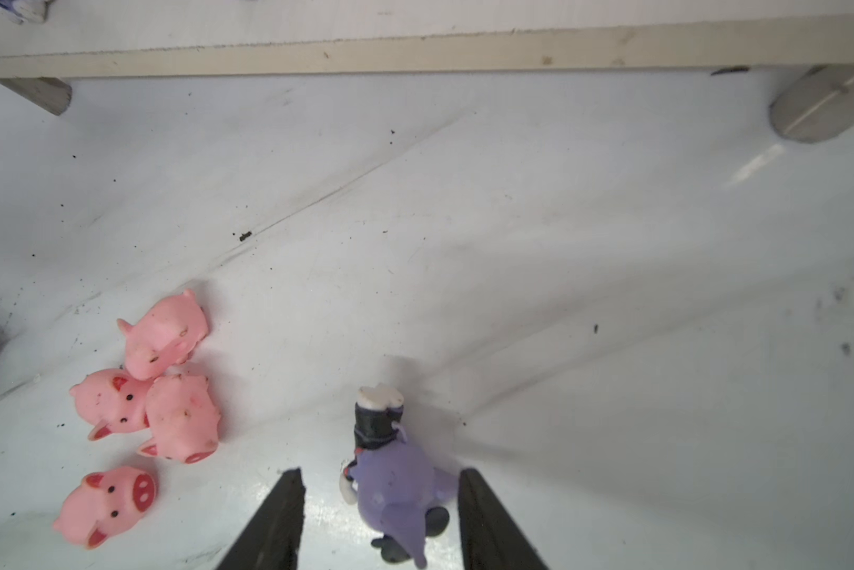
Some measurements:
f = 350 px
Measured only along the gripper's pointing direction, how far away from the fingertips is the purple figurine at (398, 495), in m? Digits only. 0.024
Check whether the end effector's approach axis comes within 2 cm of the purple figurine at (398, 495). No.
